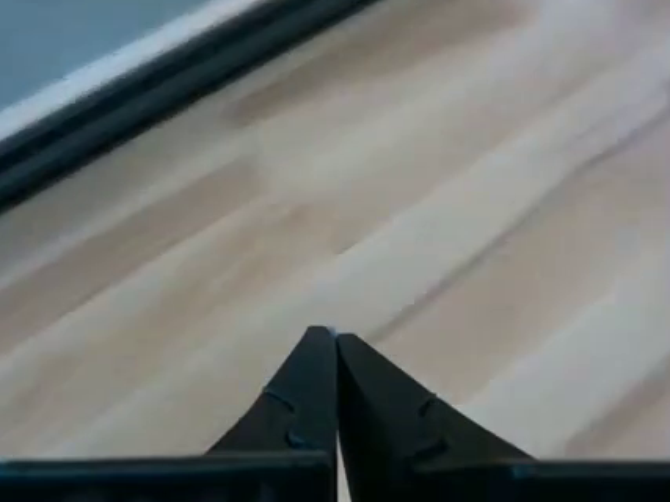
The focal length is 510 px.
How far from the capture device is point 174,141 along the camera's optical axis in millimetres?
205

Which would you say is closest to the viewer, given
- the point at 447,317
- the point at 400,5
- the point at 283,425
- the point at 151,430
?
the point at 283,425

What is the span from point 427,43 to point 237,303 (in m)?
0.15

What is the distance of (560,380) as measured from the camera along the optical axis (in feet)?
0.73

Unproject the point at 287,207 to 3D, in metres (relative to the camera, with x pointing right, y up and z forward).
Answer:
(-0.020, 0.018, 0.211)

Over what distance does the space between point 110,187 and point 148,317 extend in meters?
0.05

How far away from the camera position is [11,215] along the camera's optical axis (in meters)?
0.18

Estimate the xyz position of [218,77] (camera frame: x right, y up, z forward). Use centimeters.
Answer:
(-5.1, 7.5, 21.7)

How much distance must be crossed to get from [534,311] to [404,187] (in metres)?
0.08

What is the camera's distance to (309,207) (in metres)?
0.21

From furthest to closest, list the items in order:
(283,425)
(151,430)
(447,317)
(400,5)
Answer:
1. (400,5)
2. (447,317)
3. (151,430)
4. (283,425)

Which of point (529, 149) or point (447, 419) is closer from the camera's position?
point (447, 419)

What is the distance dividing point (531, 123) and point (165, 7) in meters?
0.17

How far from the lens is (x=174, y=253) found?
0.635 feet

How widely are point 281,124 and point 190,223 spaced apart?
0.06 metres

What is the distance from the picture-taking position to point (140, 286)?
0.19 m

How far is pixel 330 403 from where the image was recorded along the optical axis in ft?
0.23

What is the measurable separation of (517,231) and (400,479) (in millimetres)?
193

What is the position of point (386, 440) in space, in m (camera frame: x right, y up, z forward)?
(0.007, -0.025, 0.067)

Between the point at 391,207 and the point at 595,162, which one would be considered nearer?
the point at 391,207

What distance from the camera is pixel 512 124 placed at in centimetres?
25.0

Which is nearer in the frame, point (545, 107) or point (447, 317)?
point (447, 317)

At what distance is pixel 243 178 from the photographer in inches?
8.21
